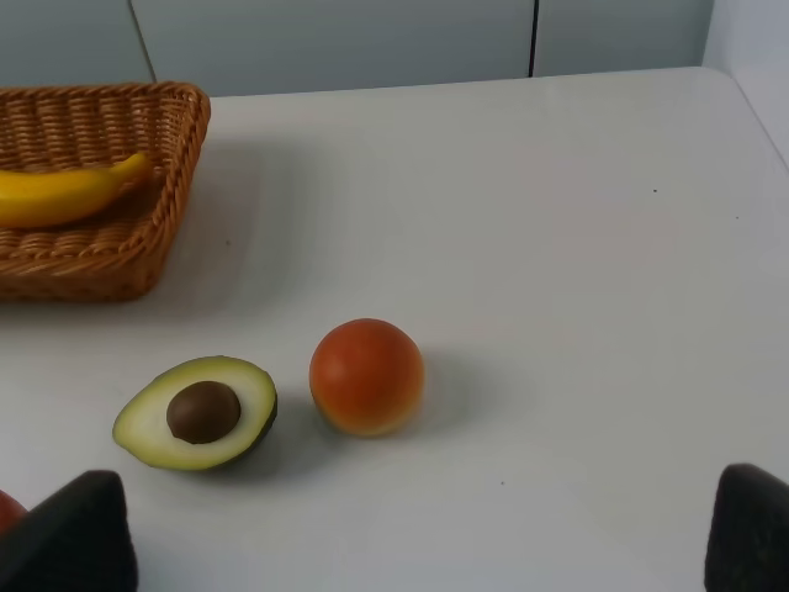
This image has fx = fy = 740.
How far forward of the tool tip is the orange-red round fruit @ (365, 366), along the tool axis? Tell me briefly.
=> Close to 256 mm.
Sideways, where's the halved avocado @ (201, 413) compared to the fingertips? Tell me briefly.
=> Close to 104 mm left.
From the wrist camera, does the orange-red round fruit @ (365, 366) show up left or right of the gripper? Tell me briefly.
=> Looks like left.
Which side would I find the basket @ (105, 258) on relative to my fingers, left or right? Tell me briefly.
=> Confirmed: left.
How far does the hand need to go straight ahead to be even with the basket @ (105, 258)? Tell me briefly.
=> Estimated 319 mm.
Along the approach axis, how far is the halved avocado @ (201, 413) ahead of the jaws? Tell me briefly.
=> Roughly 243 mm.
